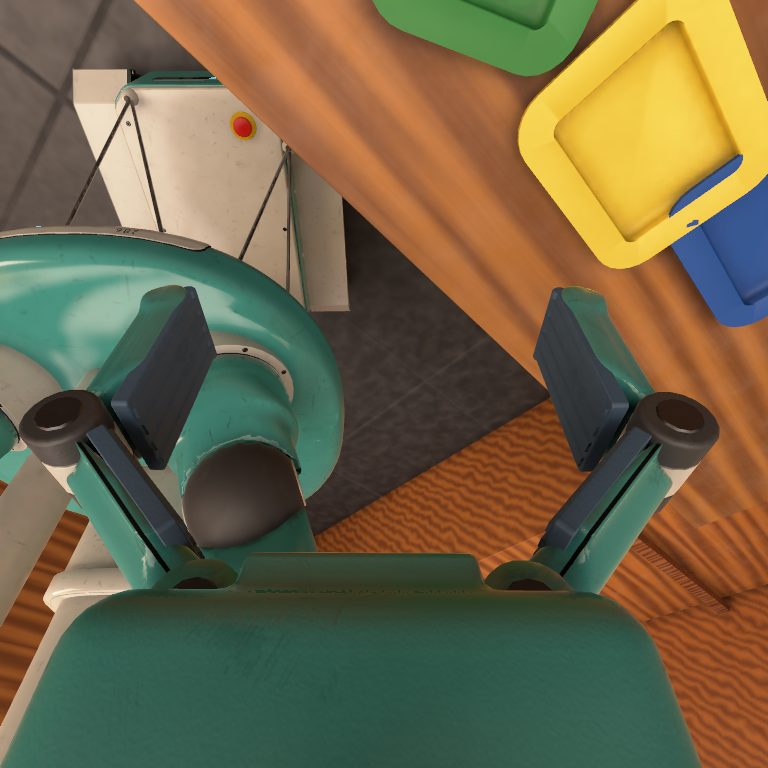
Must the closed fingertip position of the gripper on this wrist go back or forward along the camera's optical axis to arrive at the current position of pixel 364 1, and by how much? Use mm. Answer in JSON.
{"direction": "forward", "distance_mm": 221}

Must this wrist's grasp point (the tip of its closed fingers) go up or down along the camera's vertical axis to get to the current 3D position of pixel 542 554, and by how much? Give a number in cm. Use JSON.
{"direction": "down", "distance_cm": 4.8}

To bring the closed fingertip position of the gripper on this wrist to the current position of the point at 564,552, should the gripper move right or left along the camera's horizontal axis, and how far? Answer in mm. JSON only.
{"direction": "right", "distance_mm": 33}

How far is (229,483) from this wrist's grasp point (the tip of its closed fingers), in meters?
0.30

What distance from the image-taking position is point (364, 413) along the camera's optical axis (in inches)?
66.96

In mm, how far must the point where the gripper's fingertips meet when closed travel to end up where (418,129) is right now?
352

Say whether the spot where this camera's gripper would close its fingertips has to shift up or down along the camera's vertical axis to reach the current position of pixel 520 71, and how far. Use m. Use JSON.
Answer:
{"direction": "up", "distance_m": 0.231}

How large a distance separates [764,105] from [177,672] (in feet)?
1.81

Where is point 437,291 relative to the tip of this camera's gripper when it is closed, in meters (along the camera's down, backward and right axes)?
(-0.251, -1.224, 0.159)

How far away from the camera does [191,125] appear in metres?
0.86

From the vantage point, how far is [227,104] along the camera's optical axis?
2.747 feet

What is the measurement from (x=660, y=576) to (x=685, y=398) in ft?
6.21

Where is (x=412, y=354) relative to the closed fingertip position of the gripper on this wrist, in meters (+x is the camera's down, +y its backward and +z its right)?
(-0.078, -1.383, 0.096)

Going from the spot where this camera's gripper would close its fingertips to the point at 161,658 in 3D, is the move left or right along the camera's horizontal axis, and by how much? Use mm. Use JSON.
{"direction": "left", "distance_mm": 21}

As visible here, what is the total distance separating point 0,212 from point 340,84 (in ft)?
4.05

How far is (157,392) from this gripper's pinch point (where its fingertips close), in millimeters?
60

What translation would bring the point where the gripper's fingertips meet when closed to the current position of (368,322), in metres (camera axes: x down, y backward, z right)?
(-0.170, -1.294, -0.045)

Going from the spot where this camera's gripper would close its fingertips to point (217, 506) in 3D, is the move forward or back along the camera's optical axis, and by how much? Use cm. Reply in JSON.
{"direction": "forward", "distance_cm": 24.9}

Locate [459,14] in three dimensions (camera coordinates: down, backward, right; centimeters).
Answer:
(-27.5, -34.7, 5.6)

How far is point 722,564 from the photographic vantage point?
1567mm
